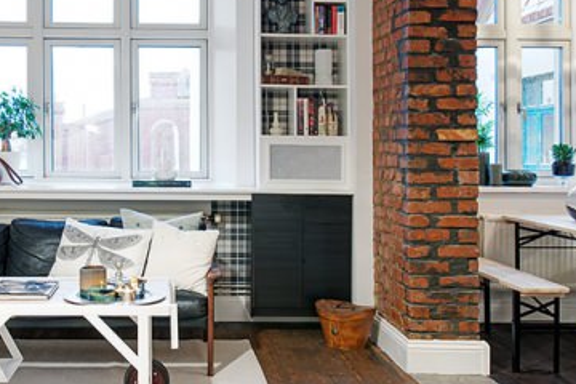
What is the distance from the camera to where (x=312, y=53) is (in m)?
5.01

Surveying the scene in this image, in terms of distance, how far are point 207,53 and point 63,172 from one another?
1.44 m

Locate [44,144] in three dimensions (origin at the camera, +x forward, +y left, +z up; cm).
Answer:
(506, 187, 36)

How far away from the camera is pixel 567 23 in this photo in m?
5.50

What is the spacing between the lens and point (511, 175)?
5.32 m

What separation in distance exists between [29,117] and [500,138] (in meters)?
3.56

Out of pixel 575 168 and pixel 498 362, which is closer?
pixel 498 362

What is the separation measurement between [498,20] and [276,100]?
74.3 inches

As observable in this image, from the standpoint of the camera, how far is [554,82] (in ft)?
18.2

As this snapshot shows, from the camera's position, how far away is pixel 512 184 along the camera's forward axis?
17.5 ft

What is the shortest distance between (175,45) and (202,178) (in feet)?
3.46

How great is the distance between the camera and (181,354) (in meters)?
4.07

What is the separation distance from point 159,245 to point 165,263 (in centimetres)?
13

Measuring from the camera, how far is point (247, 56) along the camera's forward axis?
4.74m

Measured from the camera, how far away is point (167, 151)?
522cm

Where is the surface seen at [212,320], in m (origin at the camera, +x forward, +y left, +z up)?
(3.73, 0.42, -0.70)

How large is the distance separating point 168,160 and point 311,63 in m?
1.28

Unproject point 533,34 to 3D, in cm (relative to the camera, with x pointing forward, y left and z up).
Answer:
(549, -182, 119)

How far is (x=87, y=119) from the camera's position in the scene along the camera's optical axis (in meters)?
5.14
